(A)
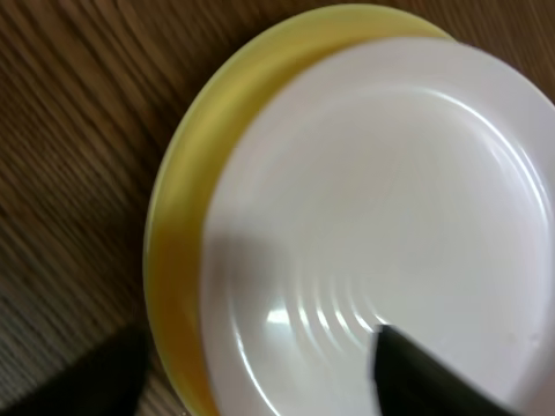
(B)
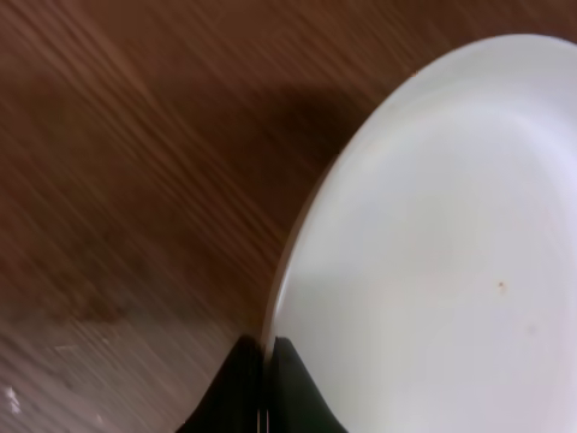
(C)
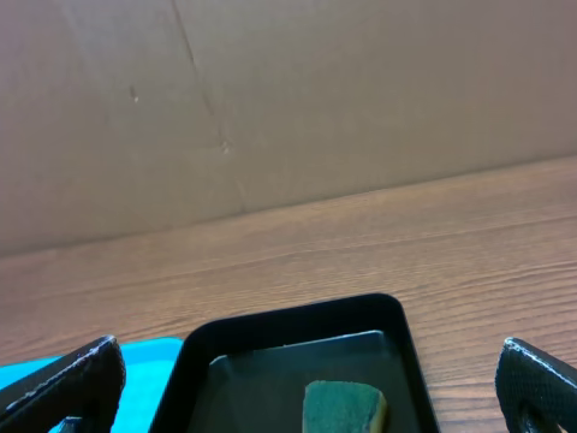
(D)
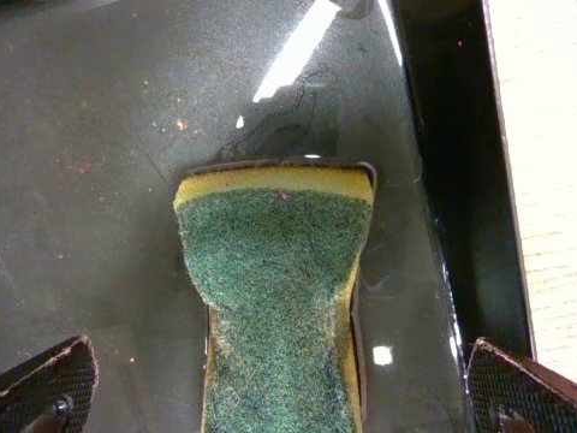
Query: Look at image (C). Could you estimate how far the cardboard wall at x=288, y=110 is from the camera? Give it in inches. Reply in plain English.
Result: The depth is 22.8 inches.
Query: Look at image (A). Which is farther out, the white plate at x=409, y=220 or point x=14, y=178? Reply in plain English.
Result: The white plate at x=409, y=220 is further.
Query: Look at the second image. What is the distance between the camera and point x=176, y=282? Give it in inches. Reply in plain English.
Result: Its depth is about 9.7 inches.
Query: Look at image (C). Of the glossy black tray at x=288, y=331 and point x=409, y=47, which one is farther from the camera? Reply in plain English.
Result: Point x=409, y=47 lies farther out.
